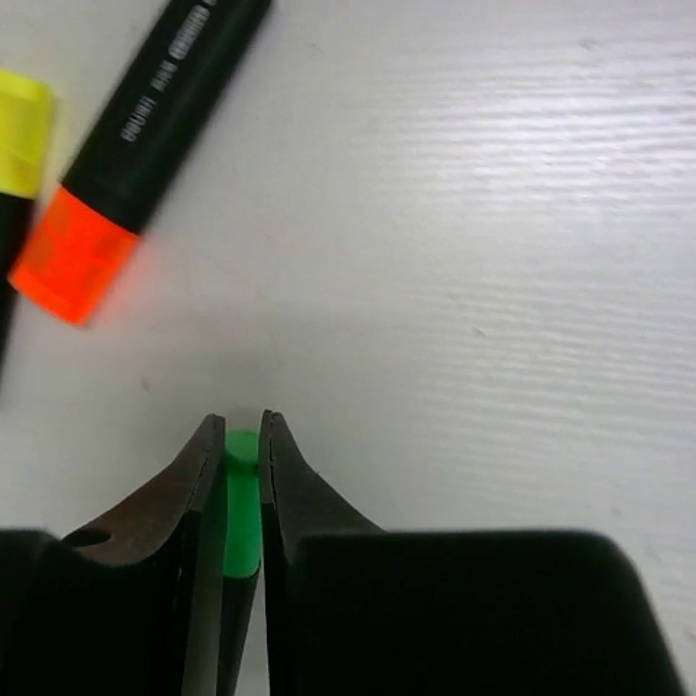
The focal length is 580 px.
Relative to my fingers, the orange marker is on my left.
